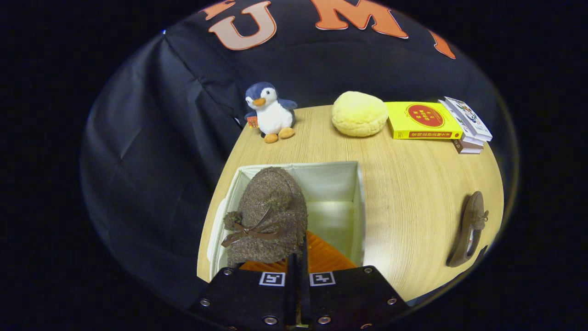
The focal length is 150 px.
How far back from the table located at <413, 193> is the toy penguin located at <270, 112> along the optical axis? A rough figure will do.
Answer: 0.14 meters
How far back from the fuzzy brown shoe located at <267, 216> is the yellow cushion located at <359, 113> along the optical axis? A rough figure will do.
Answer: 0.21 meters
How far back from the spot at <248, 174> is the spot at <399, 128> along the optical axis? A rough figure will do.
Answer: 0.11 meters
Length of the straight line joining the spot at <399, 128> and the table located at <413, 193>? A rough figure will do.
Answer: 0.21 meters
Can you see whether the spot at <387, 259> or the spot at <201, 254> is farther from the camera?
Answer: the spot at <201, 254>
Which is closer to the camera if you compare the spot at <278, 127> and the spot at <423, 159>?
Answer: the spot at <423, 159>
